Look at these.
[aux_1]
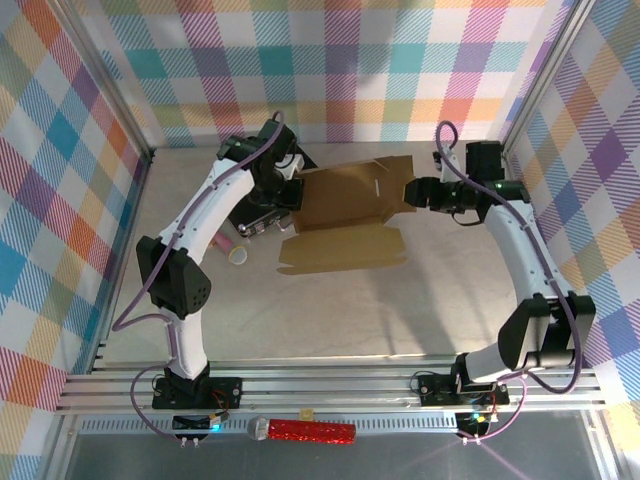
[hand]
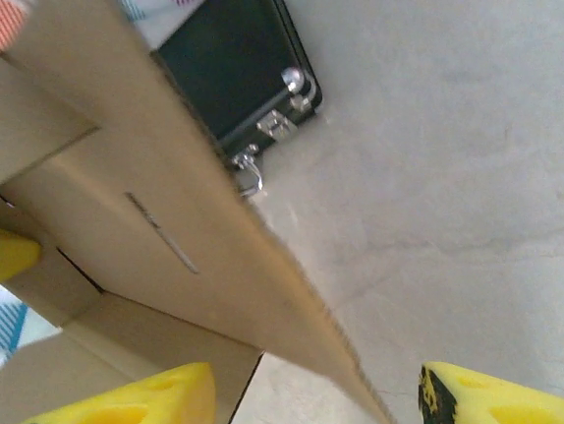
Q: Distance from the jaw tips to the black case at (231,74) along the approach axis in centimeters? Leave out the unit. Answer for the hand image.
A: 36.9
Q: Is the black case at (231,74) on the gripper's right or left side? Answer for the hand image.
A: left
